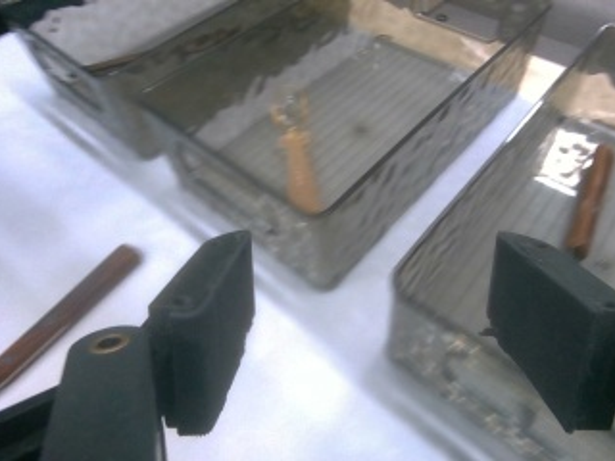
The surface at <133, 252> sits 274 millimeters from the camera.
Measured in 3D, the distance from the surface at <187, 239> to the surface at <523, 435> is 224 millimeters.
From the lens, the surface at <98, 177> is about 329 millimeters away.
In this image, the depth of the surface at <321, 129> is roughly 337 millimeters.
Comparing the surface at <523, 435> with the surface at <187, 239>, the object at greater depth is the surface at <187, 239>.
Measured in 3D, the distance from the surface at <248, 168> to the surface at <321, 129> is 68 millimeters.
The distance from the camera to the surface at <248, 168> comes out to 317 millimeters.
